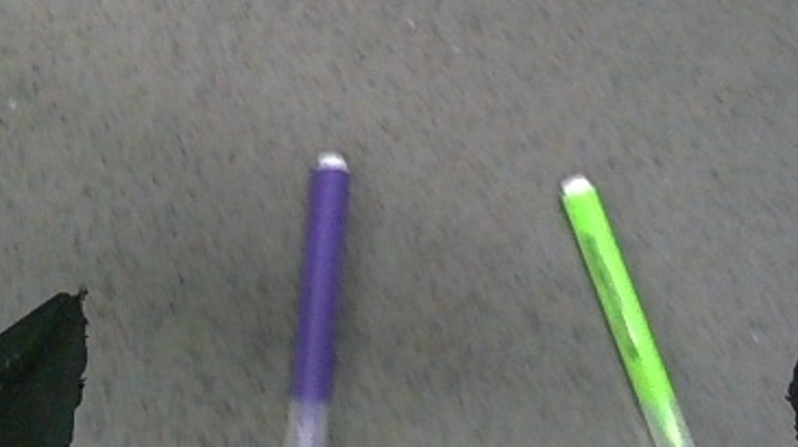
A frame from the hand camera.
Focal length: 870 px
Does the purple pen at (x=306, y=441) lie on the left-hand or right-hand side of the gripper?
Left
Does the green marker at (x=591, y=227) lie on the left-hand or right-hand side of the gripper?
Right
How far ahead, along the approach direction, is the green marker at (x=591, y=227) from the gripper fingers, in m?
0.226 m
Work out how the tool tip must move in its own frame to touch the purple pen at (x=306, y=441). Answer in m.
Left: 0.029 m, down: 0.190 m, forward: 0.151 m
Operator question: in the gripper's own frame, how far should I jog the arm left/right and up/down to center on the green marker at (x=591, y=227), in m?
Right: 0.090 m, down: 0.145 m
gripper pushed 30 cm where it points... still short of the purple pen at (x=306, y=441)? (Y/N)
N
